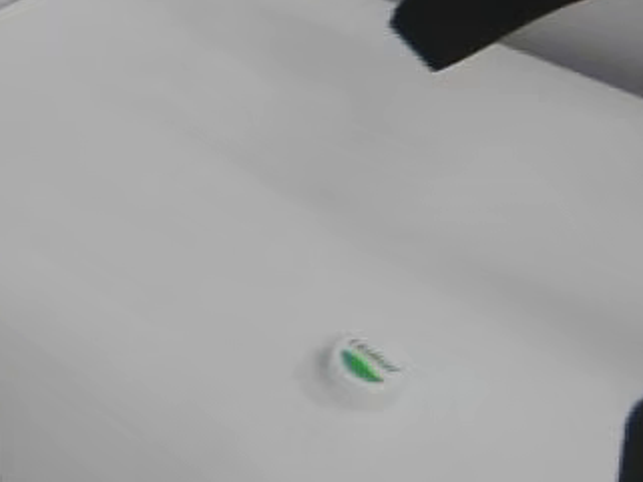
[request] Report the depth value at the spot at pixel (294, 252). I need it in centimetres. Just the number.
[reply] 48.3
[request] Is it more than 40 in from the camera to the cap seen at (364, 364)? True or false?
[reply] False.
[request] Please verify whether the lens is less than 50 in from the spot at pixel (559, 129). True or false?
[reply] True.
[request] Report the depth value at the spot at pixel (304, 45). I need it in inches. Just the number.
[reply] 26.2
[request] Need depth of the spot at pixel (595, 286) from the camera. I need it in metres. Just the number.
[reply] 0.516
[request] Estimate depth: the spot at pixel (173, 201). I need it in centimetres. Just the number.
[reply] 49.6
